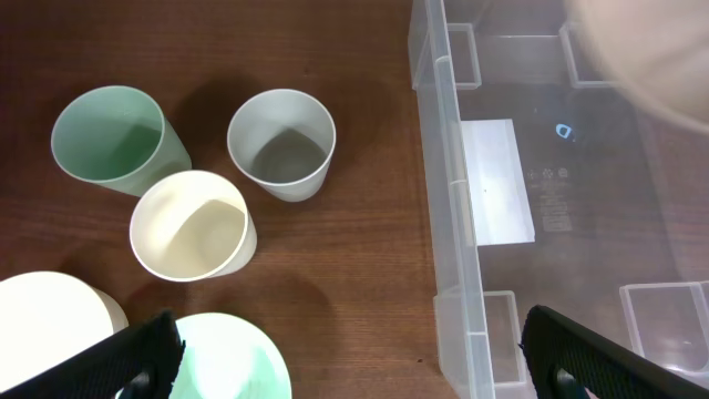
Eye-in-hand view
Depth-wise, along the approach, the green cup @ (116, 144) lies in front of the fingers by 22.5 centimetres.
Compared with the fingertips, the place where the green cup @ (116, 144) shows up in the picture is higher.
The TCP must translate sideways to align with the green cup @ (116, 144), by 20.5 centimetres to the left.
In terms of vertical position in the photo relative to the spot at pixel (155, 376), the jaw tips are further up.
